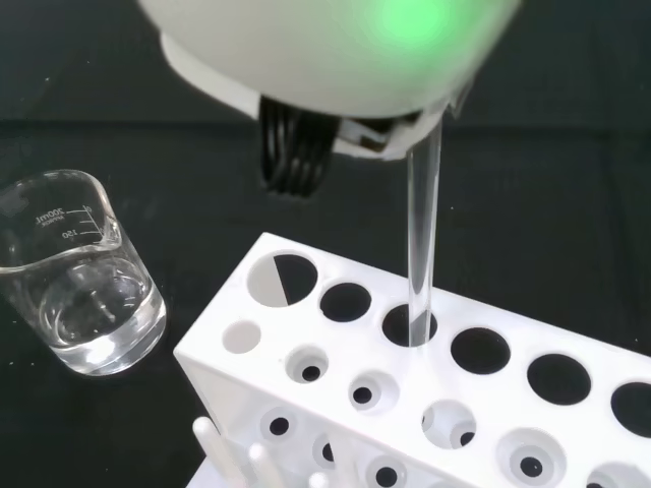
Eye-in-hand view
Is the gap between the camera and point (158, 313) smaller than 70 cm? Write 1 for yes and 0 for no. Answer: 1
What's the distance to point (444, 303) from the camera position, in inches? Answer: It's 9.6 in away.
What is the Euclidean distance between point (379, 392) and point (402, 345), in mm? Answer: Best guess: 21 mm.
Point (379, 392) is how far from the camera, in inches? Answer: 9.2 in, roughly.
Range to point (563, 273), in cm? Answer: Maybe 36.2 cm.
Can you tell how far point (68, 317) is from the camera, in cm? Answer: Looks like 31.8 cm.
